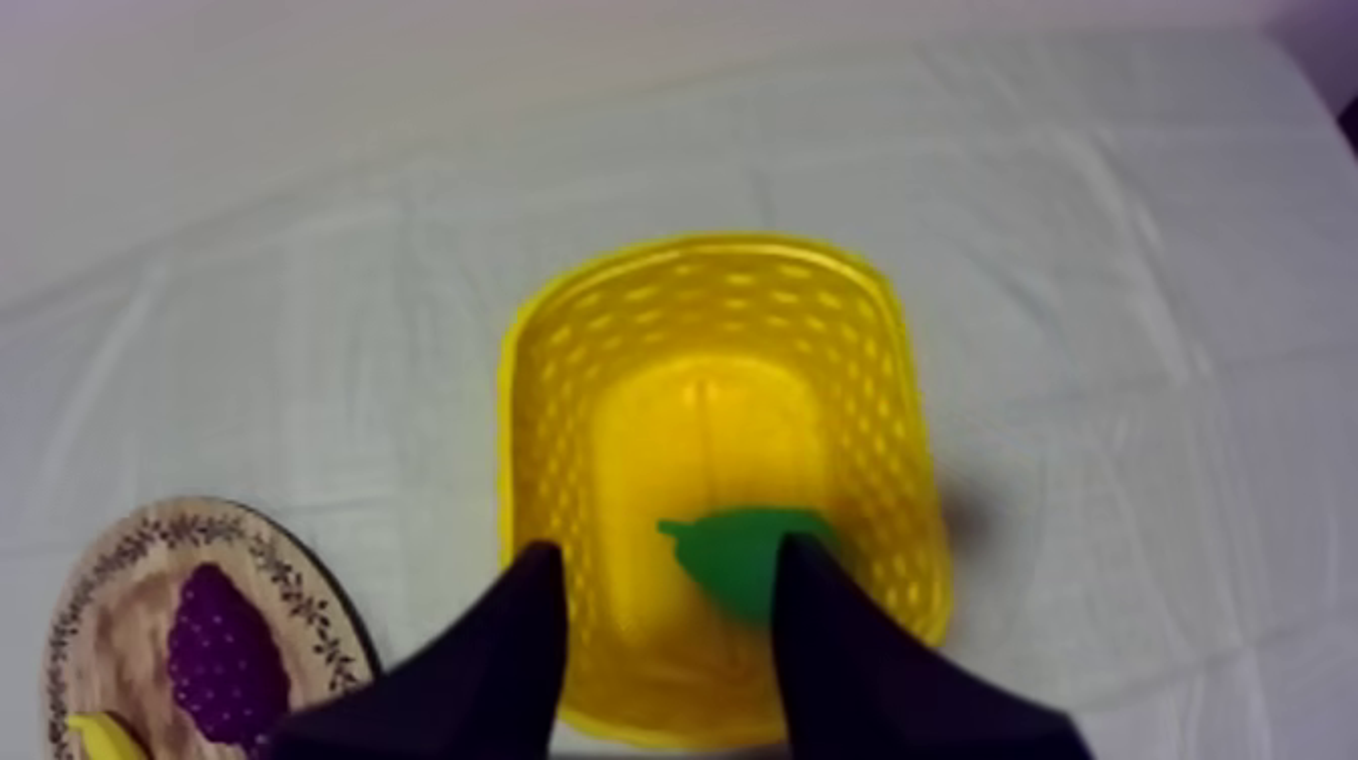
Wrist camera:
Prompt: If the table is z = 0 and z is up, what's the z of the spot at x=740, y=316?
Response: Around 0.037m

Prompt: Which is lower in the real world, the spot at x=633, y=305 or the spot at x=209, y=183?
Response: The spot at x=209, y=183

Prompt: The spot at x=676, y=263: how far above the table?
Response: Around 0.091m

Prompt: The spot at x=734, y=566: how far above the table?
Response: Around 0.026m

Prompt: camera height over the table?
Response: Around 0.415m

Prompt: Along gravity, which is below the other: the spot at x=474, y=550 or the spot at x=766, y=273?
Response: The spot at x=474, y=550

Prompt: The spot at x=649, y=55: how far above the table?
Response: Around 0.022m

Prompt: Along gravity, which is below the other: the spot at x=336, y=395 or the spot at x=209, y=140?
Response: The spot at x=336, y=395

